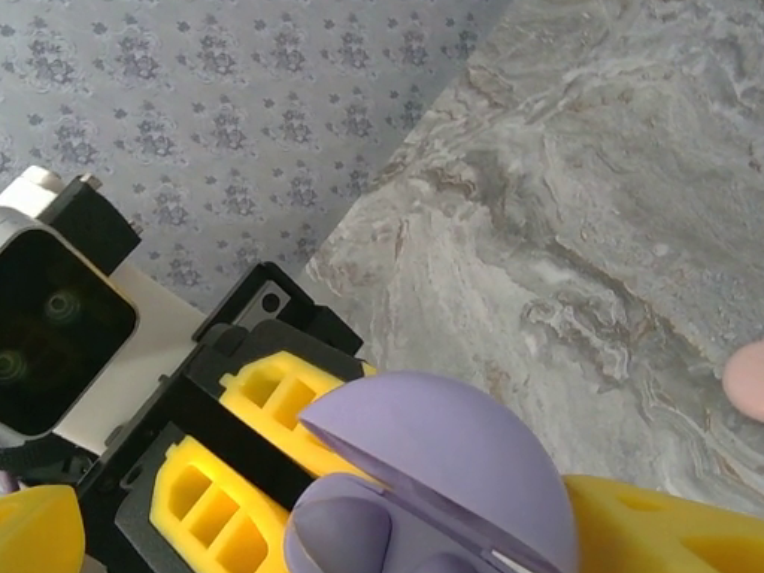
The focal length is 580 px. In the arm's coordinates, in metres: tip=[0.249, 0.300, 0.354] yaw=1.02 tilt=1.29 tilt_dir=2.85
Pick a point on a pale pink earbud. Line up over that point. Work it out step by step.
Pale pink earbud: pixel (754, 370)
Where the gripper would land: (313, 506)
Offset right in the picture ≈ 0.067 m
Offset up in the picture ≈ 0.151 m
Picture right, in the arm's axes = (cos(yaw), sin(yaw)) = (cos(1.02), sin(1.02)) = (0.523, 0.852)
Picture up, in the arm's axes = (-sin(yaw), cos(yaw)) = (-0.852, 0.523)
Move = offset right × picture right + offset up × picture up = 0.067 × (0.523, 0.852) + 0.151 × (-0.852, 0.523) = (-0.094, 0.136) m
New position = tip + move = (0.249, 0.300) + (-0.094, 0.136) = (0.155, 0.436) m
Distance to move = √((-0.094)² + 0.136²) = 0.165 m
Lined up already (within 0.02 m)? 0.165 ≥ 0.02, so no
